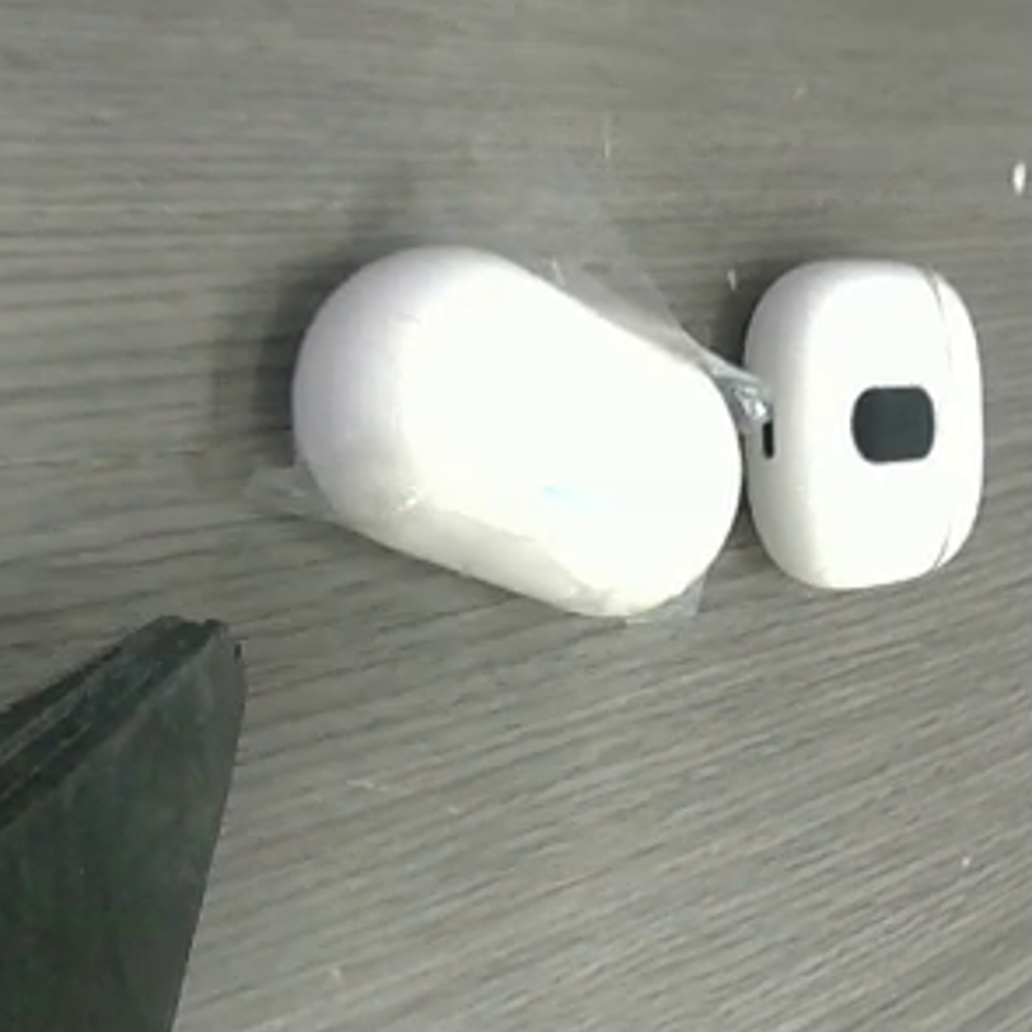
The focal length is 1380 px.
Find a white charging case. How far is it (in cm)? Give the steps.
Location: (865, 467)
Opposite edges: (861, 260), (869, 585)
Size in the image = √((869 - 861)² + (585 - 260)²) = 325 px
Physical size ≈ 5.1 cm
Depth = focal length · physical size / size in the image = 1380 · 5.1 / 325 = 21.7 cm
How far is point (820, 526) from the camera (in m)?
0.21
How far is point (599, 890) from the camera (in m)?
0.21
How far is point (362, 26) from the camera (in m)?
0.18
